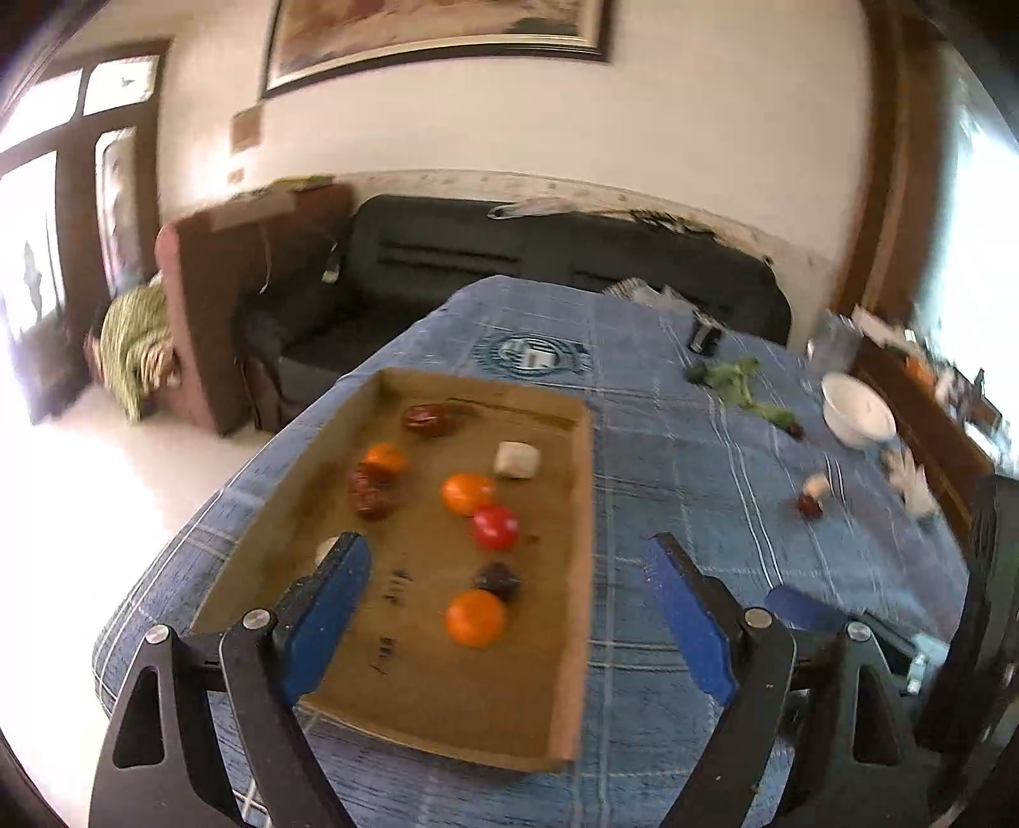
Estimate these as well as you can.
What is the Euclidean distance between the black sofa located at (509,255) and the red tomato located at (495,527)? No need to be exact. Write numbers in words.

fifty-two inches

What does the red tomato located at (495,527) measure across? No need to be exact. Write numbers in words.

one inch

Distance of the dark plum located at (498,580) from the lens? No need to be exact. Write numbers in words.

nine inches

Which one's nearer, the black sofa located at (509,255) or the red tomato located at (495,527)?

the red tomato

